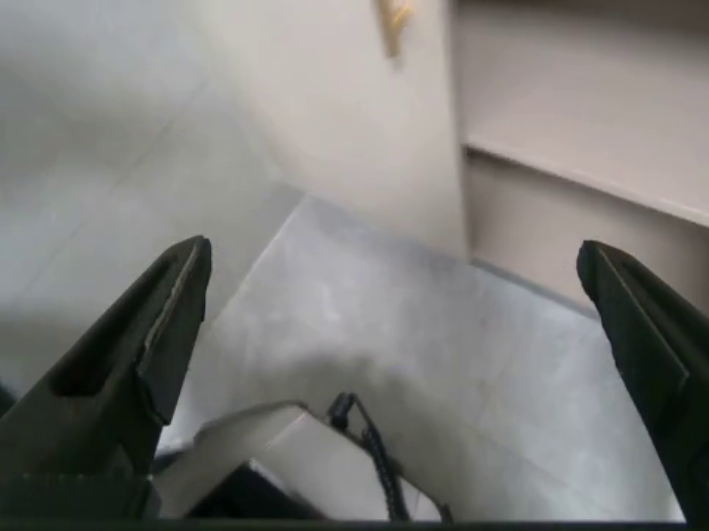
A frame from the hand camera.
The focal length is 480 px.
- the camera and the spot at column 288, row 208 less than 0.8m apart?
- no
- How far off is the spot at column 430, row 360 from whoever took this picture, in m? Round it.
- Along the camera's viewing axis, the spot at column 430, row 360 is 0.89m out.
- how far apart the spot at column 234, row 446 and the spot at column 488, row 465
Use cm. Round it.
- From the spot at column 234, row 446 to the spot at column 488, row 465 it is 41cm.
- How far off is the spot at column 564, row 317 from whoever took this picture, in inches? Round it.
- From the lens, the spot at column 564, row 317 is about 33in away.
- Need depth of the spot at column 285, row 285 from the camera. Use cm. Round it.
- Looking through the camera, the spot at column 285, row 285 is about 104cm away.
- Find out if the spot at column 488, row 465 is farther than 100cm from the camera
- no
